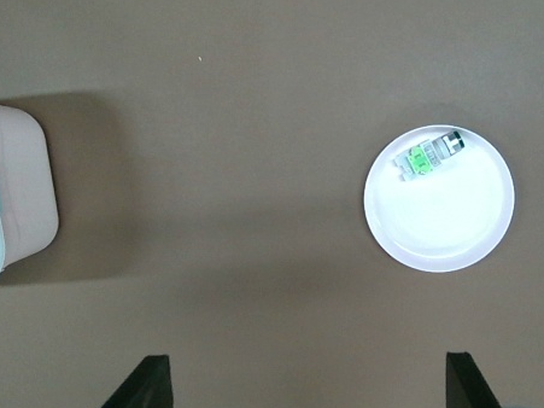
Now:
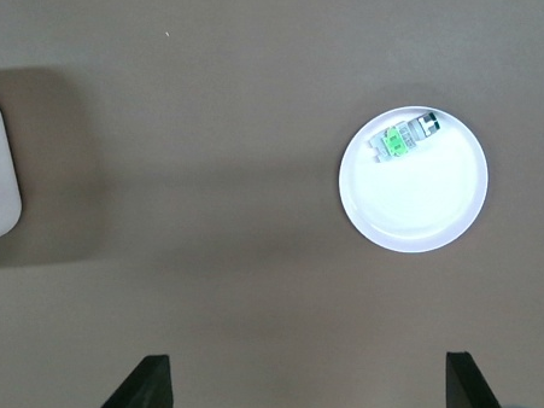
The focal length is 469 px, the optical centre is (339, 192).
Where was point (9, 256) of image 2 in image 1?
[44, 272]
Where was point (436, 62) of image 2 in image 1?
[459, 81]
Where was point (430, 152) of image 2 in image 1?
[454, 170]
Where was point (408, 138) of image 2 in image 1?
[432, 156]
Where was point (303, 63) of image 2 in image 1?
[329, 84]
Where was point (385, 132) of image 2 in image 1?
[409, 150]
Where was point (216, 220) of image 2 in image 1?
[243, 238]
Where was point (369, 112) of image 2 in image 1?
[394, 132]
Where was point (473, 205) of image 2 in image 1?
[500, 224]
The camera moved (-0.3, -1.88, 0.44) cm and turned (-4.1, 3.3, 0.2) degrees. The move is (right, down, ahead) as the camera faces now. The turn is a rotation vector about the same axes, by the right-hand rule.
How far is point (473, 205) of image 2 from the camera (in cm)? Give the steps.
Same point in image 1: (500, 224)
Lens distortion: small
Without the rotation = (500, 224) rotated by (4.1, -3.3, -0.2) degrees = (470, 190)
Disparity in y = 190 - 205 = -15 px
Pixels from centre = 190 - 192 = -2 px
Depth = (focal length · move down - pixels from centre · move ahead) / disparity = (469 · (-1.88) - (-2) · 0.44) / (-15) = (-881.72 - (-0.88)) / (-15) = -880.84 / (-15) = 58.7 cm
